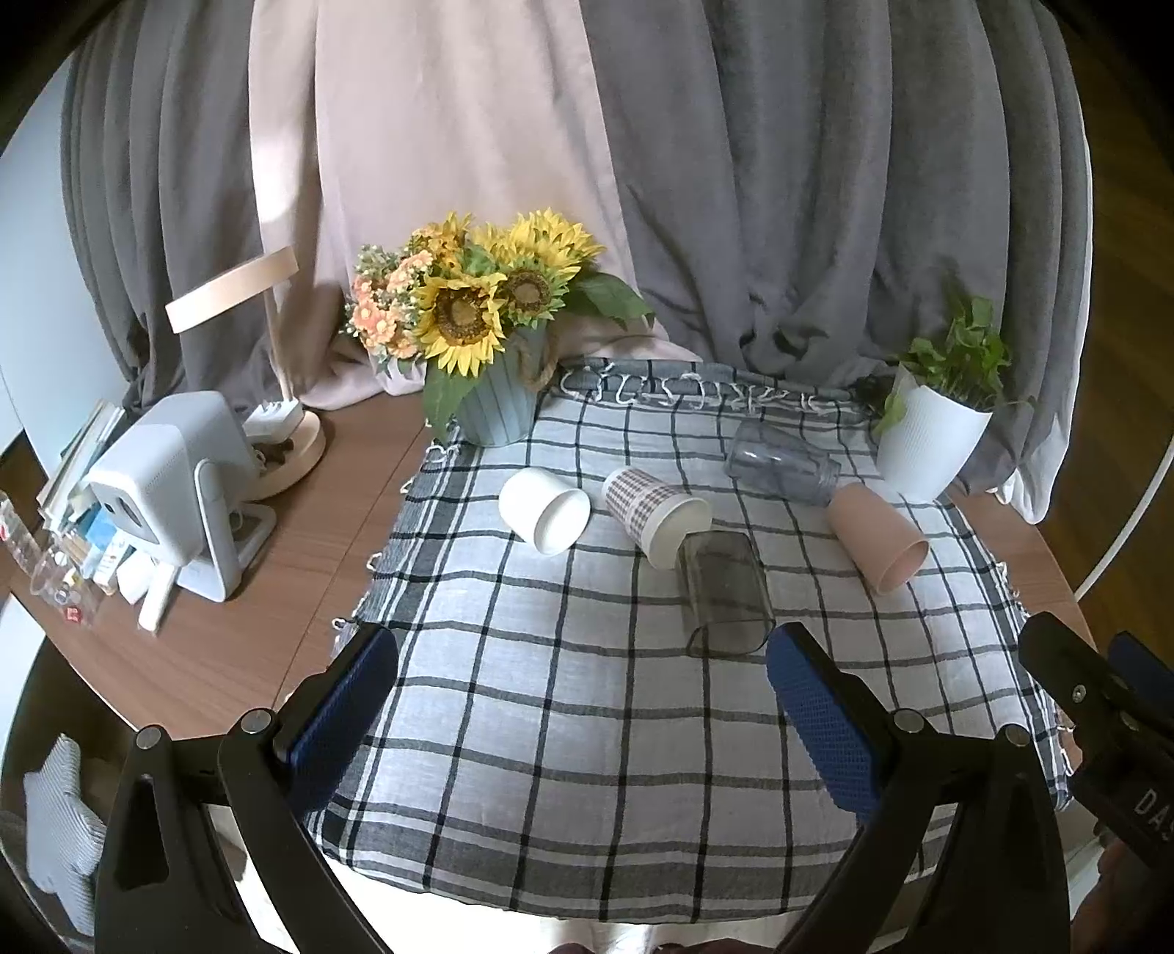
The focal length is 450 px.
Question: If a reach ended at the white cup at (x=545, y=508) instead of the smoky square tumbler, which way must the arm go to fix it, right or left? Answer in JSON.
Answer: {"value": "right"}

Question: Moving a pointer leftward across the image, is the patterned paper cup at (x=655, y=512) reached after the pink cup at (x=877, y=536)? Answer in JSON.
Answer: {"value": "yes"}

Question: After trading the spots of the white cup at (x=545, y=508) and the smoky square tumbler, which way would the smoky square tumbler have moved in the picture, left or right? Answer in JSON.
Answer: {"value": "left"}

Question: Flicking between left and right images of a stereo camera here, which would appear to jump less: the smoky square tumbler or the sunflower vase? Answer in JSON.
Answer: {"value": "the sunflower vase"}

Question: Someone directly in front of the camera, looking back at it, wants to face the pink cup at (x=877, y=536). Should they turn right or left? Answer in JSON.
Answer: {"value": "left"}

